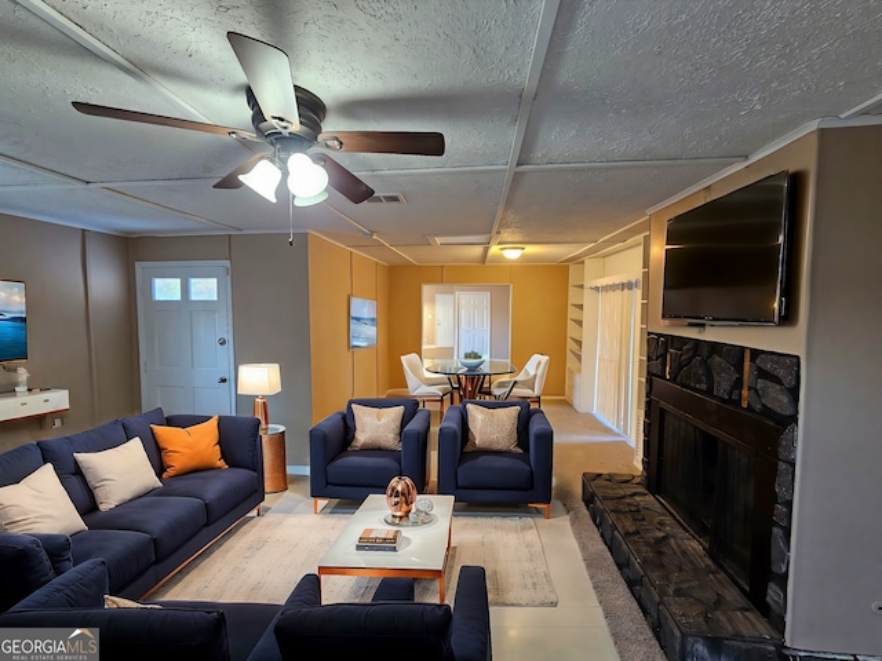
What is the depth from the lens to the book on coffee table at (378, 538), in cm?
226.3
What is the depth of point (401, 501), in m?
2.543
